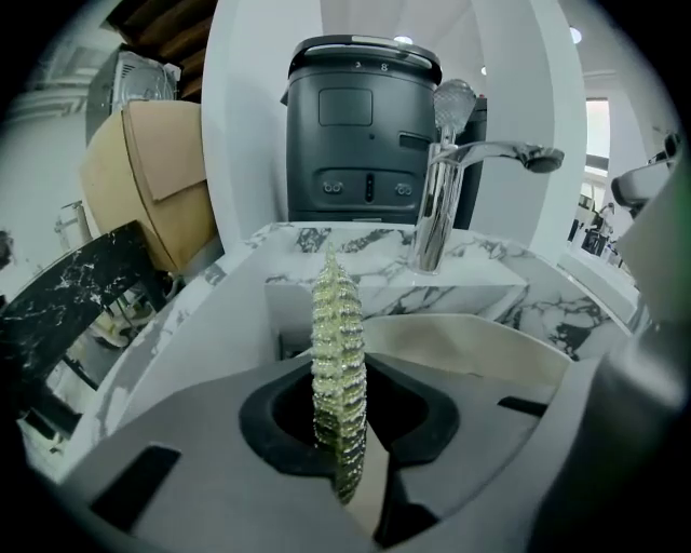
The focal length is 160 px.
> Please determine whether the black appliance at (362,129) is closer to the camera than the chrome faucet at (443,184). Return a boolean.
false
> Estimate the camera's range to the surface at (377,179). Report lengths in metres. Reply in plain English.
The range from the camera to the surface at (377,179) is 0.474 m.
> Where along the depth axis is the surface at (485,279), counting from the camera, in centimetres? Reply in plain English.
The surface at (485,279) lies at roughly 18.5 cm from the camera.
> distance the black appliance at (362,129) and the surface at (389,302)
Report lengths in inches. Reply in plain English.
Taking depth into account, the black appliance at (362,129) and the surface at (389,302) are 20.2 in apart.
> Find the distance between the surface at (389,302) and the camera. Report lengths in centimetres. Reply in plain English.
Measured from the camera, the surface at (389,302) is 18.2 cm away.
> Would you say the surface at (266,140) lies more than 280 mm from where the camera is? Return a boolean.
true
